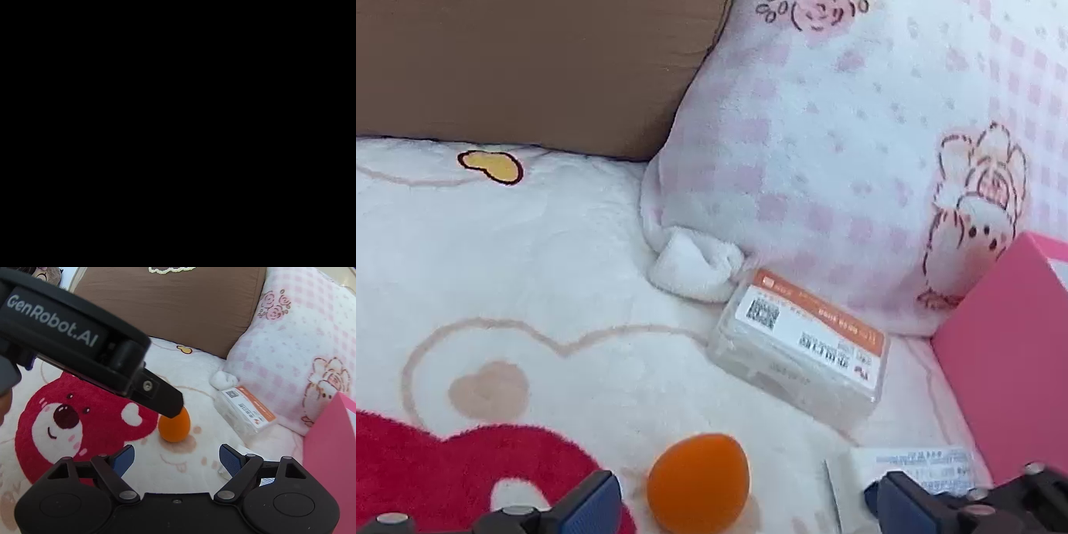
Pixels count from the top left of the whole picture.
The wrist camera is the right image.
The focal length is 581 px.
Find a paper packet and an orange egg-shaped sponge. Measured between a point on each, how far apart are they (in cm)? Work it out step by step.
Paper packet: at (860, 476), depth ≈ 26.5 cm
Orange egg-shaped sponge: at (698, 485), depth ≈ 21.1 cm
Offset in the image plane ≈ 7.2 cm
Depth offset = 26.5 − 21.1 = 5.4 cm
Straight-line distance = √(offset in the image plane² + depth offset²) = √(7.2² + 5.4²) = 9.0 cm
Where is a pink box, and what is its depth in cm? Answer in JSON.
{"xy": [1051, 374], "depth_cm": 29.0}
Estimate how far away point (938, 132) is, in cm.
32.9
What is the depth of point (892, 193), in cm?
31.7
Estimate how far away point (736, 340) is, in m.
0.28
